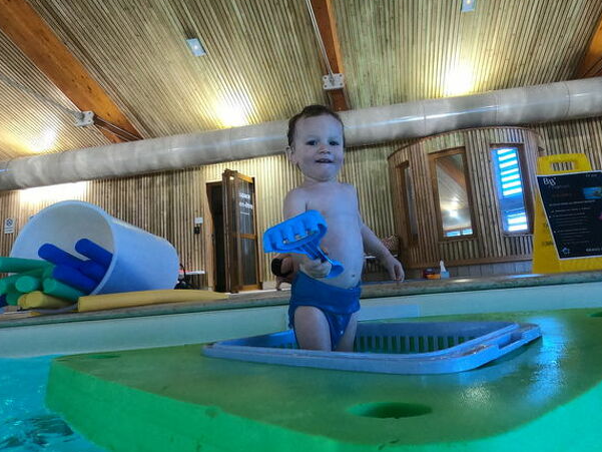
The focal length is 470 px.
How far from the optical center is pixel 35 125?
32.5 ft

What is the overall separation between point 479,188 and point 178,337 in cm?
604

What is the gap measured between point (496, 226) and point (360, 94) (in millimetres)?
3431

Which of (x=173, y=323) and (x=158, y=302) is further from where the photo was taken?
(x=158, y=302)

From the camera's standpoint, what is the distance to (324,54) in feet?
25.0

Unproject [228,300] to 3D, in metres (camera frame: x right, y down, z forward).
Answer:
(-0.51, 0.52, 3.43)

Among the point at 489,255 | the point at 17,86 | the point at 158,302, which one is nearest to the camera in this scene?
the point at 158,302

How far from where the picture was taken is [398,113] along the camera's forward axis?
7.93 meters

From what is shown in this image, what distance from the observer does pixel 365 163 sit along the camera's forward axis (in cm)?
931

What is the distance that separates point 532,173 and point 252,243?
5326 millimetres

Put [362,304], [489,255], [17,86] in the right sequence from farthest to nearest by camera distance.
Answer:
[17,86] → [489,255] → [362,304]

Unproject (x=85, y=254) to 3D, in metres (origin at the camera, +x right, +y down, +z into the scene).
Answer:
(-1.80, 0.23, 4.12)

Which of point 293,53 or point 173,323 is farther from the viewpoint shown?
point 293,53

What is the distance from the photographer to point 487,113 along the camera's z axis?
7.55 meters

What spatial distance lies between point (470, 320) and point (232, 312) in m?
1.81

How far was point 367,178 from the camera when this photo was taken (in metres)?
9.25

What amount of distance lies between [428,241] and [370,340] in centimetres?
647

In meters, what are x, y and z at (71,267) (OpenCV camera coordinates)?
(-1.86, 0.33, 4.01)

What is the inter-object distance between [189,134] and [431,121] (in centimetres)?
439

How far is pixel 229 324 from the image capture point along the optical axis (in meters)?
2.92

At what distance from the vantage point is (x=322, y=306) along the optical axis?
157cm

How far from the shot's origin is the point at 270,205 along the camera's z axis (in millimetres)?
9680
